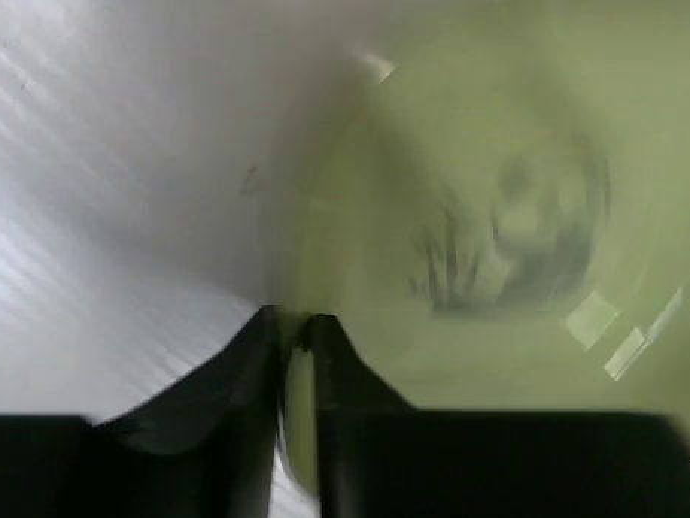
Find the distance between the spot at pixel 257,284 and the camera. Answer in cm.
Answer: ~15cm
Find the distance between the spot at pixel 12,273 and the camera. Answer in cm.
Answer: ~13cm
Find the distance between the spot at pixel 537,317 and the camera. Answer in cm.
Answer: ~18cm
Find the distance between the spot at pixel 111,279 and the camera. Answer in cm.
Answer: ~14cm
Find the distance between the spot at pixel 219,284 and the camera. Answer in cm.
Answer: ~15cm
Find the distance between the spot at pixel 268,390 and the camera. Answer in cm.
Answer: ~11cm
